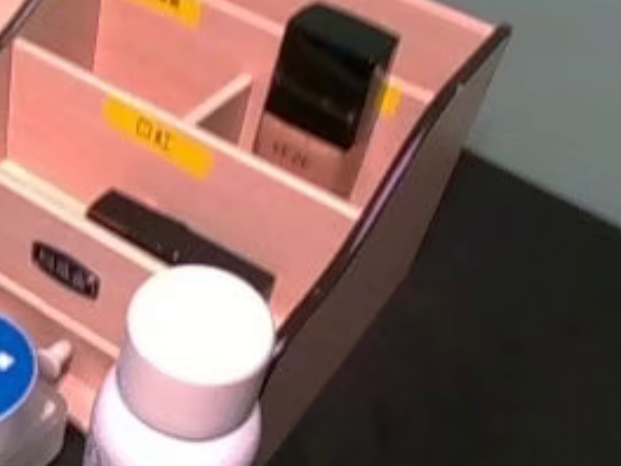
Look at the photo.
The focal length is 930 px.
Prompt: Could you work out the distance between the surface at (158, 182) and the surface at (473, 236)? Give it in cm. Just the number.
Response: 21.3

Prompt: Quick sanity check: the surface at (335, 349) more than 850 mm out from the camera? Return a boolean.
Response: False

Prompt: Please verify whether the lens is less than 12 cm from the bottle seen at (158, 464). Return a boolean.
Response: False

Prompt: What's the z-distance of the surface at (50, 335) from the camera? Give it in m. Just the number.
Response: 0.352

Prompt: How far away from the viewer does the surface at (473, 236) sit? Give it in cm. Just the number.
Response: 51.3

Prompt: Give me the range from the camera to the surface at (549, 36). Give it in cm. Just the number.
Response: 54.4

